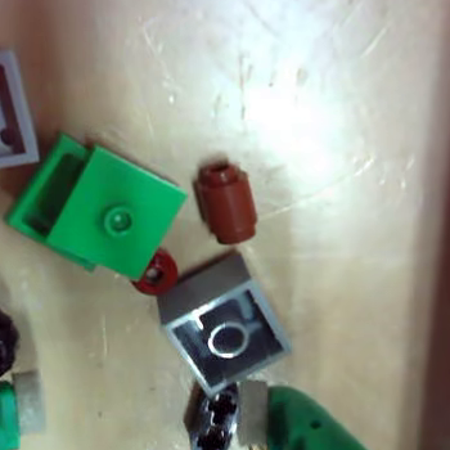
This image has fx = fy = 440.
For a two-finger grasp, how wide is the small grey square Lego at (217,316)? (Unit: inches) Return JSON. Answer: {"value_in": 1.0}
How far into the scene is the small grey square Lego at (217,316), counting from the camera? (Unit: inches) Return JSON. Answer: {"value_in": 4.6}
